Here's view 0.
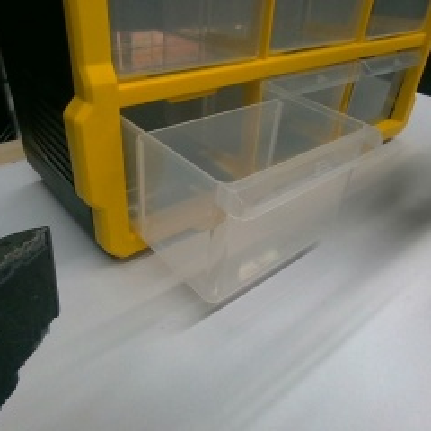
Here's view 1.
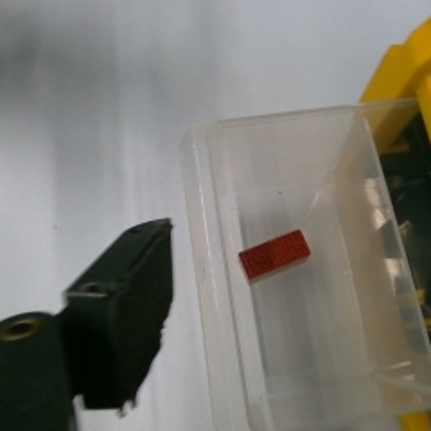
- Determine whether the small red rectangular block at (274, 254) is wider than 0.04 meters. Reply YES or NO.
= NO
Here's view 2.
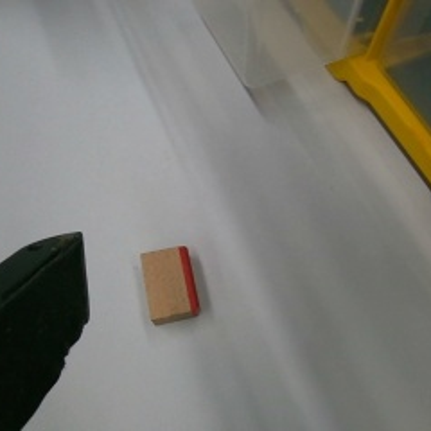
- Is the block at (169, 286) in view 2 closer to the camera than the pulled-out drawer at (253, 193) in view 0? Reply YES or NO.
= NO
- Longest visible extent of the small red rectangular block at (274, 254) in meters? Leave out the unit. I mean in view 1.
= 0.036
